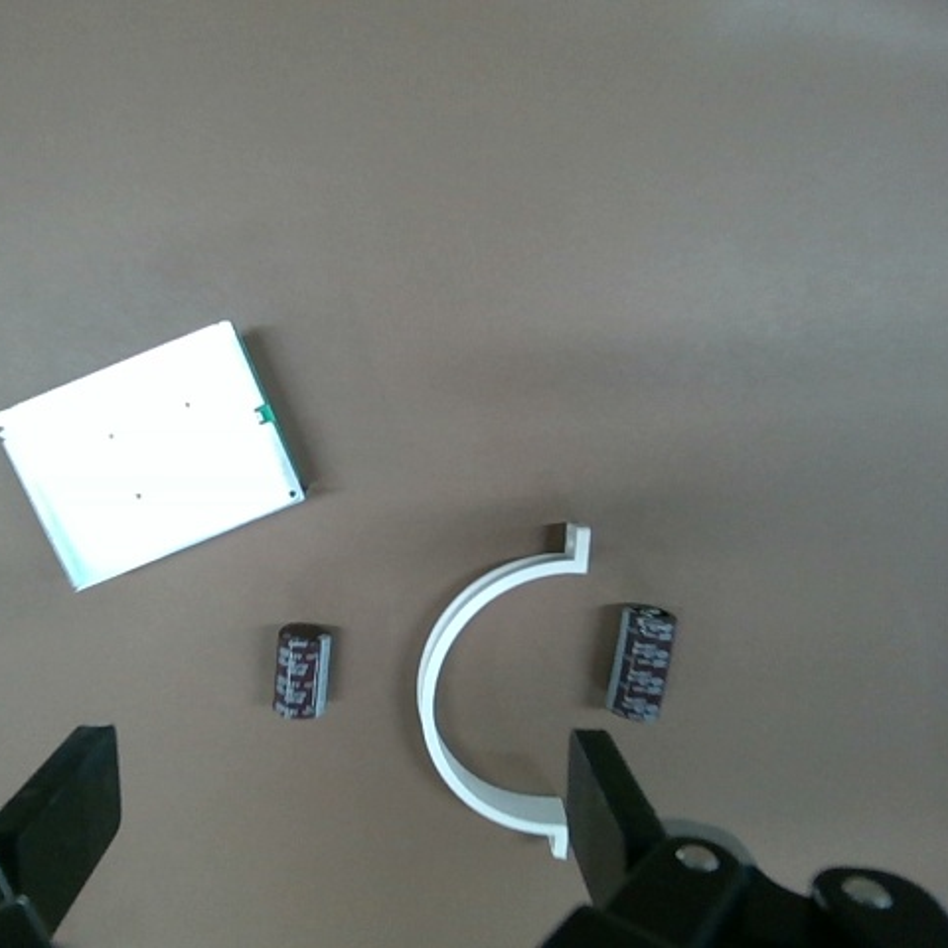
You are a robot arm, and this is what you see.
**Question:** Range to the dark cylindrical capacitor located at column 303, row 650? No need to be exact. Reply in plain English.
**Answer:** The estimated depth of the dark cylindrical capacitor located at column 303, row 650 from the camera is 42 centimeters.

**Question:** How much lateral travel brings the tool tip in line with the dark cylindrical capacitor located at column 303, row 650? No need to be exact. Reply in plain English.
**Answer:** Centering the tool tip on the dark cylindrical capacitor located at column 303, row 650 calls for a sideways translation of 4 centimeters left.

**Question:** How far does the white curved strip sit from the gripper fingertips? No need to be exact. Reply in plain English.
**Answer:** The Euclidean distance from the gripper fingertips to the white curved strip is 33 centimeters.

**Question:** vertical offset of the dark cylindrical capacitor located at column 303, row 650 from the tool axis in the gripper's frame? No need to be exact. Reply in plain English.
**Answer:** In the gripper's own frame, the vertical correction needed to align with the dark cylindrical capacitor located at column 303, row 650 is 5 centimeters down.

